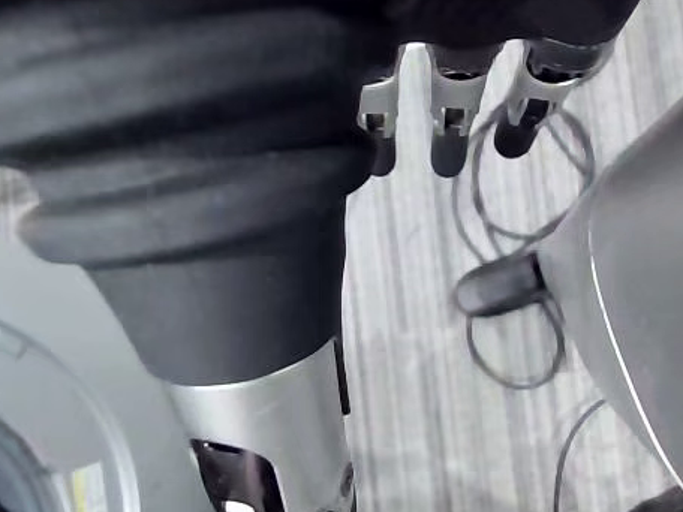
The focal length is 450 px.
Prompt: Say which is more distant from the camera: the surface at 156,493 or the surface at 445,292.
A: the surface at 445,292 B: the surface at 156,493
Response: A

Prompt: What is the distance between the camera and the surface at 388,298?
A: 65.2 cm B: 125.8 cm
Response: A

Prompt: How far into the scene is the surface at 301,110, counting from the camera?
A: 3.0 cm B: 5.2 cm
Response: B

